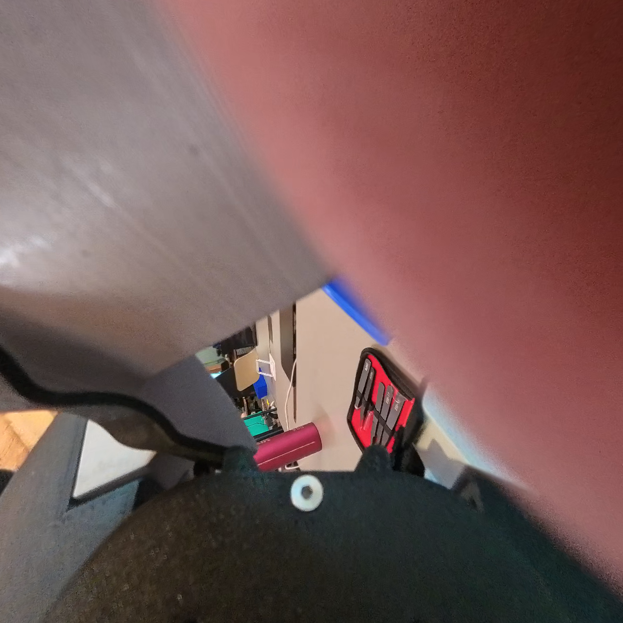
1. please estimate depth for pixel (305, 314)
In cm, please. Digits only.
50.3
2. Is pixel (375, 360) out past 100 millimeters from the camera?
Yes
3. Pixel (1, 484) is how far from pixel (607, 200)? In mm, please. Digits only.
1271
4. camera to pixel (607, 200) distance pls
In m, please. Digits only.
0.036
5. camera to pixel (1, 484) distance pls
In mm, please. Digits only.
745
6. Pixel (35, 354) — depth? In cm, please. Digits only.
3.0
